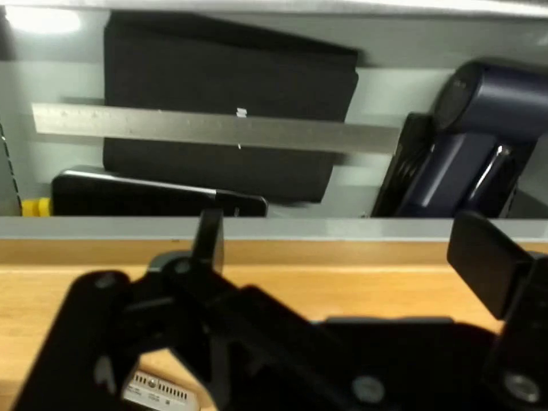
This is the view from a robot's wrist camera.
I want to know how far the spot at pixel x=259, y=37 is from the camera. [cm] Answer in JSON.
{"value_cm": 32.1}
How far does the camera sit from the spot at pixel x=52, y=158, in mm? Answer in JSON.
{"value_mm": 392}
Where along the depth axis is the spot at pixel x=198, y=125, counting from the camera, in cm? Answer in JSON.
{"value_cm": 34.4}
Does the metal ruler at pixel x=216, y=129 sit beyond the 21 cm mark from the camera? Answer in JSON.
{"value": true}
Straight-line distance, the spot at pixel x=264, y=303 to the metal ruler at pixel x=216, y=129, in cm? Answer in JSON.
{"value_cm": 27.1}
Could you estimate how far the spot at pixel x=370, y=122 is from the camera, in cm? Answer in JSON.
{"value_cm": 37.9}
